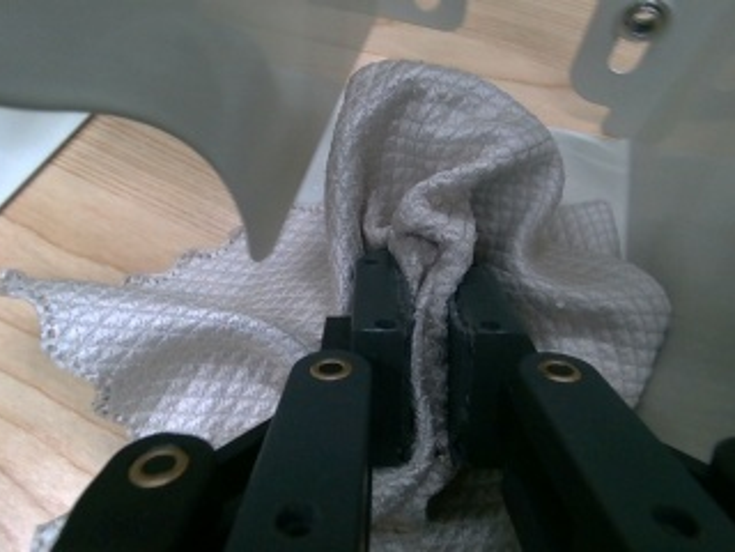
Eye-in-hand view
Depth to the point at (194,412), please. Use centimeters. Round it. Digits only.
Answer:
9
Depth to the point at (33,81), please. Use centimeters. Round it. Digits only.
Answer:
15
Depth to the point at (554,40), please. Use centimeters. Round it. Digits only.
Answer:
15
Depth to the point at (419,129), please. Use centimeters. Round it. Digits only.
Answer:
10
Depth to the point at (67,410), please. Use centimeters. Round it. Digits only.
Answer:
11
Depth to the point at (469,56), please. Use centimeters. Round it. Digits only.
Answer:
15
Depth reading at the point at (476,408)? Use centimeters. Round it. Digits only.
Answer:
8
